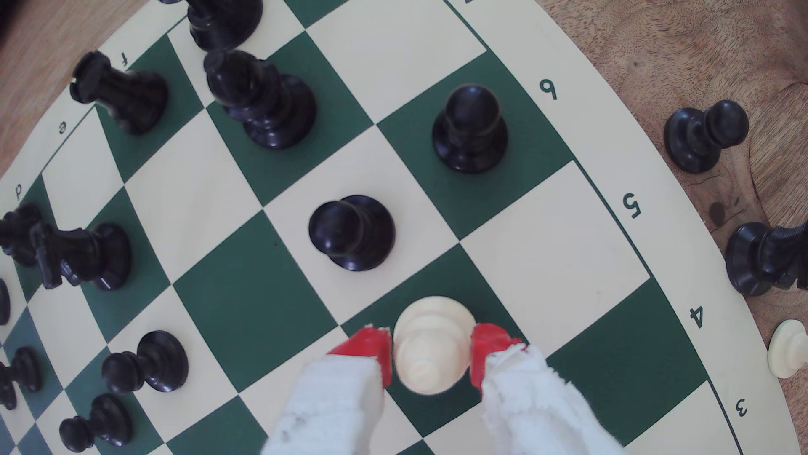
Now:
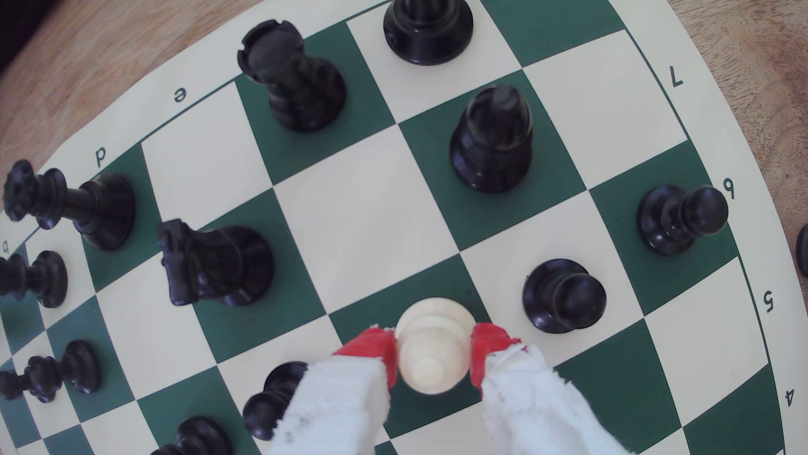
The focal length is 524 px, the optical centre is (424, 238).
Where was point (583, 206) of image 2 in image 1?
[373, 142]
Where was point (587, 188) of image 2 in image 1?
[375, 123]
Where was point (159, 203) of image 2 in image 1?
[55, 218]
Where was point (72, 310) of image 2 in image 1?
[15, 323]
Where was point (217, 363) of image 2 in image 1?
[107, 343]
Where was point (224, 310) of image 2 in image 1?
[105, 296]
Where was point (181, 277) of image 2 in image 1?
[47, 265]
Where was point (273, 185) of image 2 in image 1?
[124, 183]
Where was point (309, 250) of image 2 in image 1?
[153, 232]
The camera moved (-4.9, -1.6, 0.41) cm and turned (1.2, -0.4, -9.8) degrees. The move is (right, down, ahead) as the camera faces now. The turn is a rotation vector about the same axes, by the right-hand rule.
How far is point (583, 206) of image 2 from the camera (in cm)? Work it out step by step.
Same point in image 1: (373, 142)
Lens distortion: small
Corrected for the turn = (373, 142) rotated by (-1.2, 0.4, 9.8) degrees = (393, 146)
Shift in x = 393 - 583 = -190 px
Pixels from centre = 393 - 424 = -31 px
Depth = (focal length * move right - pixels from centre * move ahead) / shift = (524 * (-4.9) - (-31) * 0.41) / (-190) = (-2567.6 - (-12.71)) / (-190) = -2554.89 / (-190) = 13.4 cm
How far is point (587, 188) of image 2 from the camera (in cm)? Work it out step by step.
Same point in image 1: (375, 123)
Lens distortion: too large to triangulate
Depth: about 12.9 cm
